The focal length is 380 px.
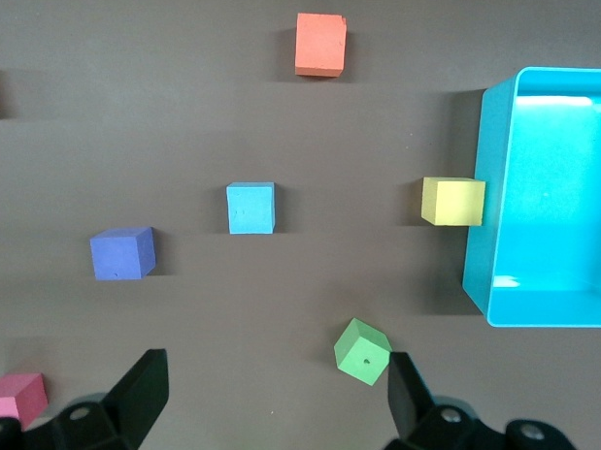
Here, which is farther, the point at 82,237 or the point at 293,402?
the point at 293,402

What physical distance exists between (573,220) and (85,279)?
74.9 cm

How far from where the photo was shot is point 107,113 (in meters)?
0.522

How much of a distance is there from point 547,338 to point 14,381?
0.851 m

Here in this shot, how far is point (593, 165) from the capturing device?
543 mm

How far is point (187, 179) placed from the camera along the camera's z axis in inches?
21.38

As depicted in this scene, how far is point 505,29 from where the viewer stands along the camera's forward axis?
50.3 cm

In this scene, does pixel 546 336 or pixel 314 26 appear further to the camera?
pixel 546 336

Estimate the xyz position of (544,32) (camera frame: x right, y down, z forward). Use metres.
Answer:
(0.334, -0.264, 0.504)

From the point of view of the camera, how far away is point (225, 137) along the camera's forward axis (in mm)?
531

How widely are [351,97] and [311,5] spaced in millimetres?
131

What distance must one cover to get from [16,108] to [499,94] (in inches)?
25.40

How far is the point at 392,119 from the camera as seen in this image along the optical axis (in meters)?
0.527

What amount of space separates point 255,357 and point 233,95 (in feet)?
1.322

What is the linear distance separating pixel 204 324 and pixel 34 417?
29.8cm

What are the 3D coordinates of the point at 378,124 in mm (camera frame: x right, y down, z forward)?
(110, -142, 529)

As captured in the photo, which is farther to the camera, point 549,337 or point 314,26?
point 549,337

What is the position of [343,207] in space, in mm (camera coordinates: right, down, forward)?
(63, -27, 554)

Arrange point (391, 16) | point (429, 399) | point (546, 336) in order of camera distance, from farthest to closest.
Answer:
1. point (546, 336)
2. point (391, 16)
3. point (429, 399)

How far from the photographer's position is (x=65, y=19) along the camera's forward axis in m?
0.496

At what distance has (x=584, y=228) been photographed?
0.564m

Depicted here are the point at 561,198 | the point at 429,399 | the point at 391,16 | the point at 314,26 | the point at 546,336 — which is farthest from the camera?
the point at 546,336

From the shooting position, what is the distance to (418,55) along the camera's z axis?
50.9 centimetres
